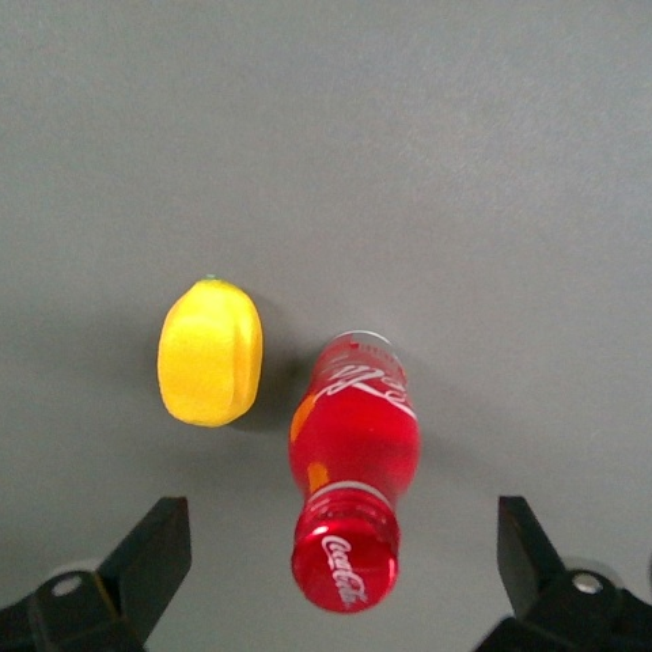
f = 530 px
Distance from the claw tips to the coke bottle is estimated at 4.4 centimeters.
